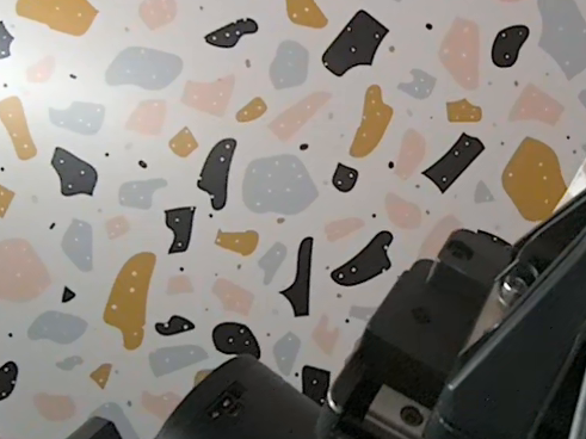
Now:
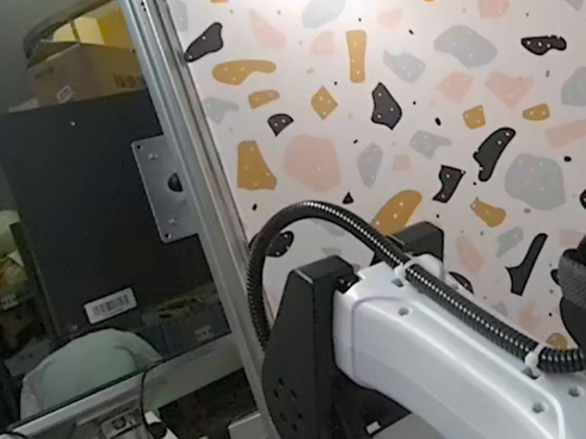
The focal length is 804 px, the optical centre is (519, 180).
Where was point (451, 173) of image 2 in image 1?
[180, 215]
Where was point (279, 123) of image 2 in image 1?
out of view
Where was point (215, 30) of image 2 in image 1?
out of view
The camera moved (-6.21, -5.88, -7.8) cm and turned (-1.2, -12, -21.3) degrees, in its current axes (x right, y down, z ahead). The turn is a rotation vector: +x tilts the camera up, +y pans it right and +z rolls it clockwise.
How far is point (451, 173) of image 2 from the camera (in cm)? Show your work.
Same point in image 1: (180, 215)
Lens distortion: small
Corrected for the turn = (180, 215) rotated by (1.2, 12, 21.3) degrees = (374, 109)
Disparity in x = 374 - 451 = -77 px
Pixels from centre = 374 - 519 = -145 px
Depth = (focal length * move right - pixels from centre * move ahead) / disparity = (804 * (-6.21) - (-145) * (-7.8)) / (-77) = (-4992.84 - 1131) / (-77) = -6123.84 / (-77) = 79.5 cm
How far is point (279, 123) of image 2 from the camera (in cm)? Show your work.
Same point in image 1: out of view, so can't triangulate
Depth by eye: about 81.4 cm
